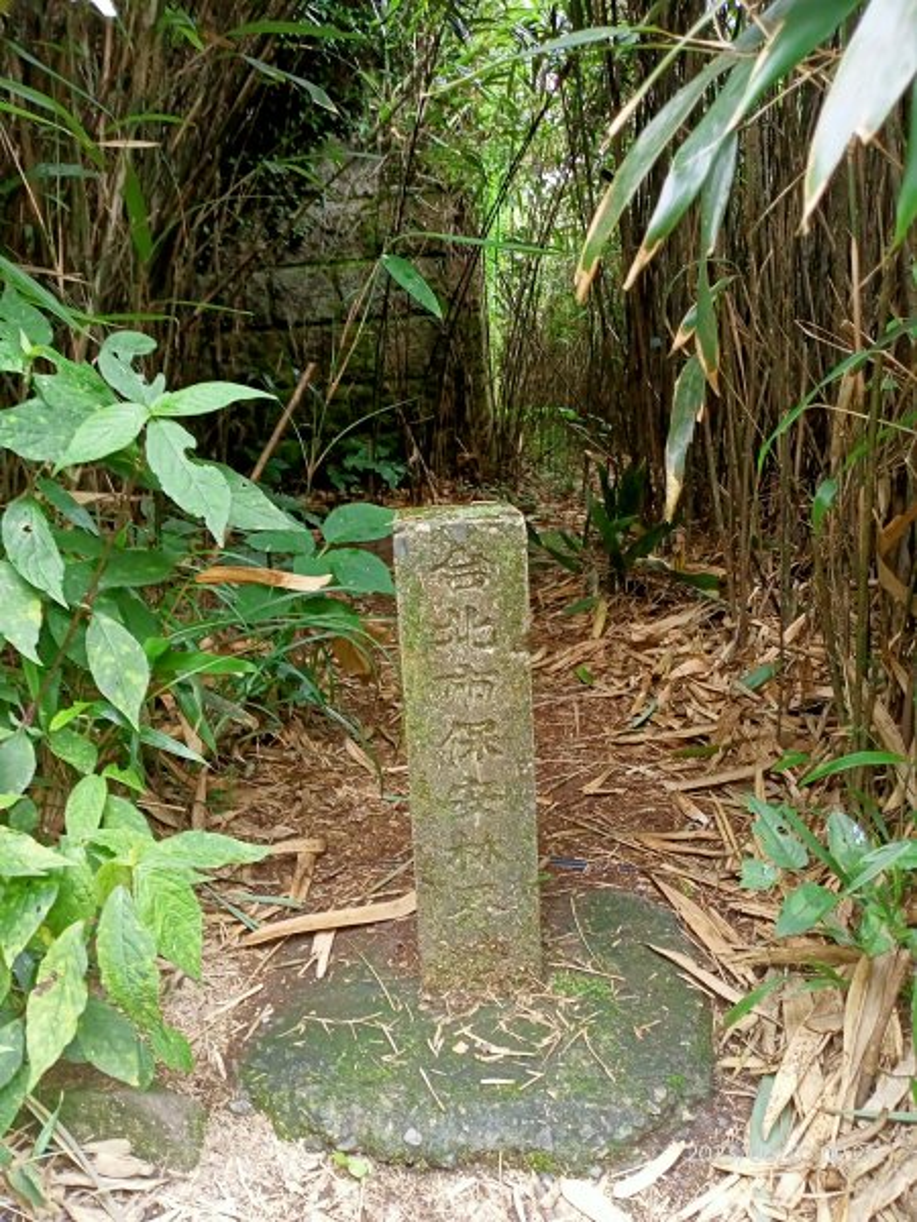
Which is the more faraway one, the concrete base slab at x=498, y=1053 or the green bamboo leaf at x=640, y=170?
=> concrete base slab
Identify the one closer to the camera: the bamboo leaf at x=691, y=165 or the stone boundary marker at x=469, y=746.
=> bamboo leaf
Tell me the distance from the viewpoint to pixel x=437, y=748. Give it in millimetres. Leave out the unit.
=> 1854
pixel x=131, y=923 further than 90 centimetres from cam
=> yes
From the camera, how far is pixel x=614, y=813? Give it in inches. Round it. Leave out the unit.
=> 90
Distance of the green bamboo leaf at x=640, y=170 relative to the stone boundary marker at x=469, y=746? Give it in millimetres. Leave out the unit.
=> 685
